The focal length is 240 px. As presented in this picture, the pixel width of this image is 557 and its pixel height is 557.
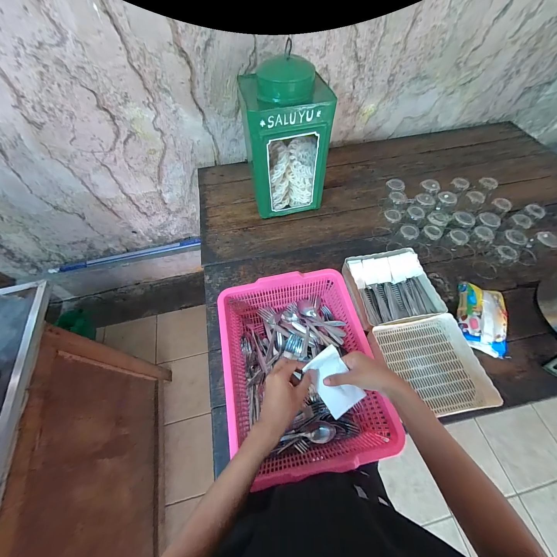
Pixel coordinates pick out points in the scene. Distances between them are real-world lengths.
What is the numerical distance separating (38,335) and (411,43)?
4.633ft

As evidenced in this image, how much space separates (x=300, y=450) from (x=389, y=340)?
1.115 ft

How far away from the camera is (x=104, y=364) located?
0.794 metres

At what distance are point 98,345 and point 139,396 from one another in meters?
0.314

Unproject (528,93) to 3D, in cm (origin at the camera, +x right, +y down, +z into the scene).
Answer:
(108.8, -80.5, 103.2)

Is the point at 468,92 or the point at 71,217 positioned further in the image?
the point at 71,217

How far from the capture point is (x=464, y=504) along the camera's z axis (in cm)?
29.3

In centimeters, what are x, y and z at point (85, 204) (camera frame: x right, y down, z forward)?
(-90.1, -34.4, 110.9)

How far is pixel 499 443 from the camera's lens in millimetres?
1030

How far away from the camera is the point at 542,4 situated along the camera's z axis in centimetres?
77.0

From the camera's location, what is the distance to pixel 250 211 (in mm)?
889

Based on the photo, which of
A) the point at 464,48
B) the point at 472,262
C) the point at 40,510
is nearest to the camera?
the point at 40,510

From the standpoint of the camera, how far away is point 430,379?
1.934 ft

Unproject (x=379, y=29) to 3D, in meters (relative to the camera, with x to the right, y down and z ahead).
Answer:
(0.322, -0.796, 0.761)

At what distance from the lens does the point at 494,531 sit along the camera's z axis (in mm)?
270

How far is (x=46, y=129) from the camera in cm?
82.8

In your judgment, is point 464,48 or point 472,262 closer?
point 472,262

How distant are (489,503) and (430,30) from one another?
123.2cm

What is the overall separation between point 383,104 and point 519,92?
24.40 inches

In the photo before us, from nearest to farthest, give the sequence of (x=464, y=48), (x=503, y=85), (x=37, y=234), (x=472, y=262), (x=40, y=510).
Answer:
(x=40, y=510) → (x=472, y=262) → (x=464, y=48) → (x=503, y=85) → (x=37, y=234)

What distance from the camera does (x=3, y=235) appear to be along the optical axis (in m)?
1.146

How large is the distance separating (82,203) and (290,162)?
1.018 meters

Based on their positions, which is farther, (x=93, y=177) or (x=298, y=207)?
(x=93, y=177)
